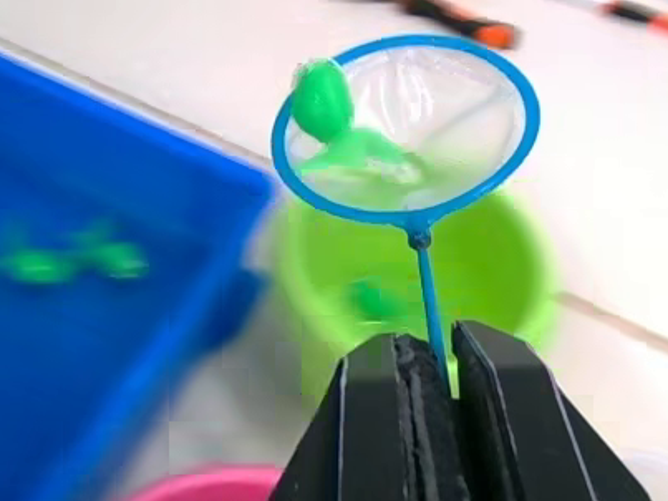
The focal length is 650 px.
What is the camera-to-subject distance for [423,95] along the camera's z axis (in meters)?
0.190

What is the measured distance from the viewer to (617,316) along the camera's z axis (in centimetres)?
33.2

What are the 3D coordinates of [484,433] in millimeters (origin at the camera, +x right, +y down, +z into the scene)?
(16, 19, 66)

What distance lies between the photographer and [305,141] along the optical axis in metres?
0.189

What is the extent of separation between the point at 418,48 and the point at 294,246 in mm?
83

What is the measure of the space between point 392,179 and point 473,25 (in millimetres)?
328

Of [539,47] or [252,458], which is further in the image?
[539,47]

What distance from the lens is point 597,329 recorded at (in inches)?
12.86

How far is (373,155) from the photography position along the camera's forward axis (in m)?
0.185

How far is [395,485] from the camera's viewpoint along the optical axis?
0.196 feet

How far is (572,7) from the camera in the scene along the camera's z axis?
19.92 inches

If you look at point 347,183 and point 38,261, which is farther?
point 38,261

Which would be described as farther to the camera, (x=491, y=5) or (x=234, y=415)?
(x=491, y=5)

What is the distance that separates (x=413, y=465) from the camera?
0.209 feet

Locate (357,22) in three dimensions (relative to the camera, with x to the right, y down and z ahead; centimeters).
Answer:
(1.7, -15.9, 46.1)

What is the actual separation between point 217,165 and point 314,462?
215 mm

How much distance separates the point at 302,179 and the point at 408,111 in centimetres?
3.7
